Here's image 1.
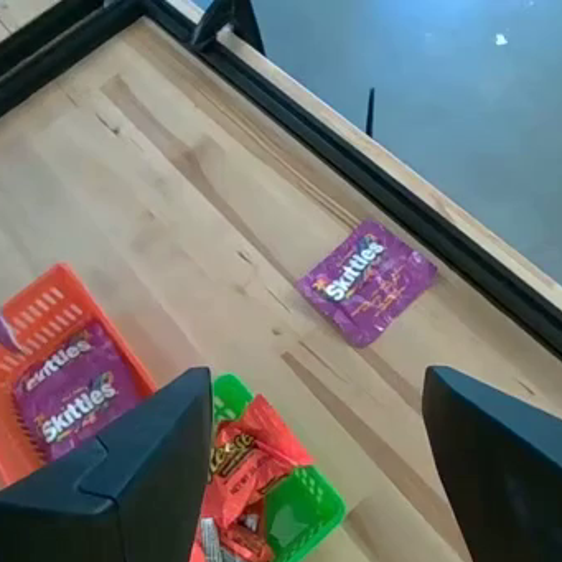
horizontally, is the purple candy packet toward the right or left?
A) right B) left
A
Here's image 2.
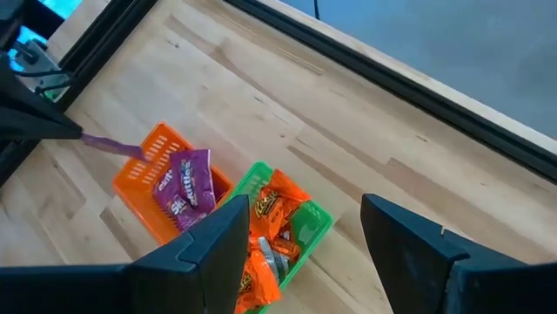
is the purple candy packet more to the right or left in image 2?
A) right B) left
B
